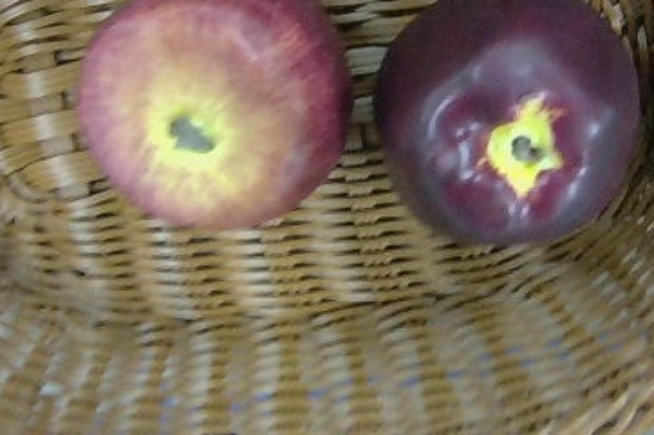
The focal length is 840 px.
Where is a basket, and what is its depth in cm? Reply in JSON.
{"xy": [47, 340], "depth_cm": 29.6}
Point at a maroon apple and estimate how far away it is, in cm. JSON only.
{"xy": [508, 87], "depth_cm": 20.6}
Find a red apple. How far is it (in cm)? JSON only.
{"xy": [215, 82], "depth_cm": 21.4}
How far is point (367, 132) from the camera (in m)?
0.29
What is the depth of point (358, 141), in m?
0.29
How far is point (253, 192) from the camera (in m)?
0.22
